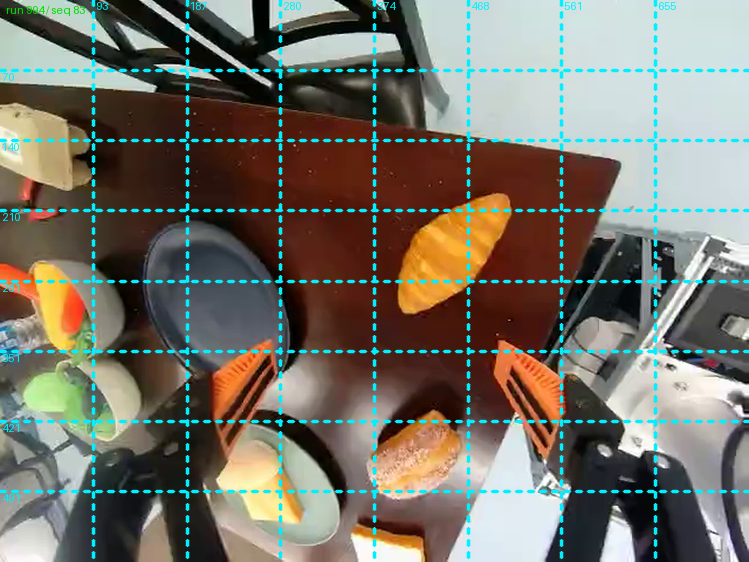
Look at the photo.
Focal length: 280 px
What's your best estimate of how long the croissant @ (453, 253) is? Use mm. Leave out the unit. 121
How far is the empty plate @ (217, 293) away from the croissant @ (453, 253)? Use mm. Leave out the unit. 331
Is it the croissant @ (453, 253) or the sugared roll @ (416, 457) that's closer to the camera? croissant
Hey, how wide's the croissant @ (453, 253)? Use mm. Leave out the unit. 65
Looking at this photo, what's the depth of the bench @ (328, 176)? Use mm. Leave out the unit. 299
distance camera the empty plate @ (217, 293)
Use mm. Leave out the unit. 390
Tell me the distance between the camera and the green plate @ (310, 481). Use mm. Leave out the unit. 442
